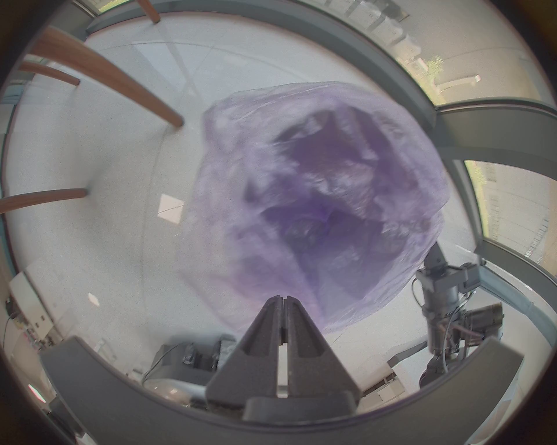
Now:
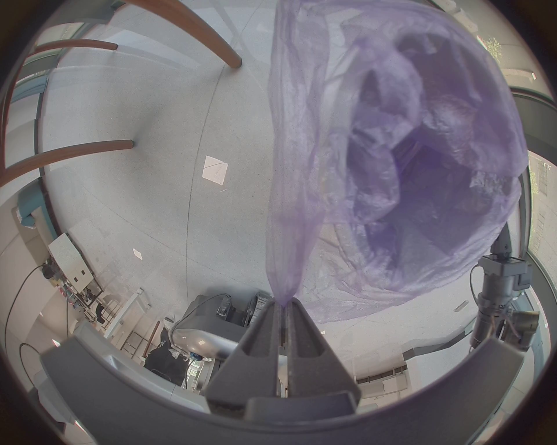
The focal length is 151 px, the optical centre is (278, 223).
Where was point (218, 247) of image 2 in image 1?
[174, 295]
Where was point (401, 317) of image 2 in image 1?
[371, 331]
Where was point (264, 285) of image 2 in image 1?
[225, 329]
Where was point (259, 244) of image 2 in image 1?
[214, 290]
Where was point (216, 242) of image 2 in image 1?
[172, 291]
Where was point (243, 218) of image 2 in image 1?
[195, 266]
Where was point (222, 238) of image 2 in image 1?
[177, 286]
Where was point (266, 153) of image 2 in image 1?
[209, 205]
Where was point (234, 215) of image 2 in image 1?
[185, 264]
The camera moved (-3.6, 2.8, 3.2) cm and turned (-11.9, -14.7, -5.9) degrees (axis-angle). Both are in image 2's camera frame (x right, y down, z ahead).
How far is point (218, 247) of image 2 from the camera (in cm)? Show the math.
In image 1: (174, 295)
Lens distortion: too large to triangulate
Depth by eye ≈ 44.8 cm
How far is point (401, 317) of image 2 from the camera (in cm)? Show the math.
In image 1: (371, 331)
Lens distortion: too large to triangulate
Depth by eye ≈ 55.1 cm
